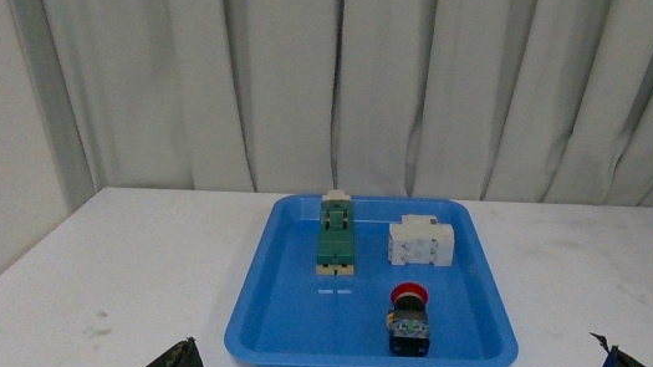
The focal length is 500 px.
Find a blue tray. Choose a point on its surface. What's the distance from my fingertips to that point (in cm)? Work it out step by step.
Where the fingertips would meet: pixel (392, 345), depth ≈ 10.2 cm
Blue tray: pixel (297, 317), depth ≈ 51.2 cm
Ahead = object depth - fingertip depth = 51.2 - 10.2 = 41.0 cm
Right of the fingertips ≈ -6.2 cm
Down from the fingertips ≈ 5.7 cm
Distance = √(ahead² + right² + down²) = √(41.0² + (-6.2)² + 5.7²) = 41.9 cm
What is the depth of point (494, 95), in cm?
64.2
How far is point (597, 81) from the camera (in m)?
0.62
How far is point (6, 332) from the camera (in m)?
0.49
